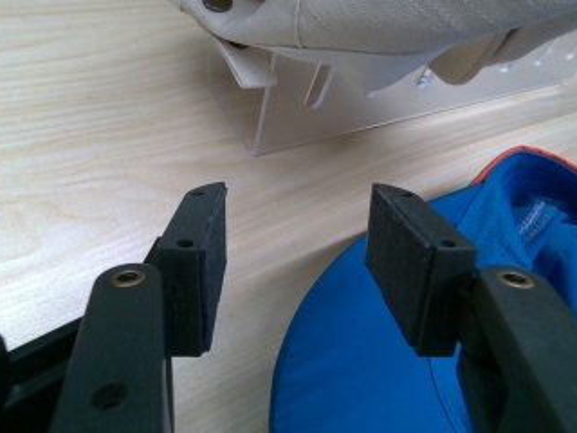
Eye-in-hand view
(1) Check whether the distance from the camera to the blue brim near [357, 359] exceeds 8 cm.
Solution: yes
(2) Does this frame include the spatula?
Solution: no
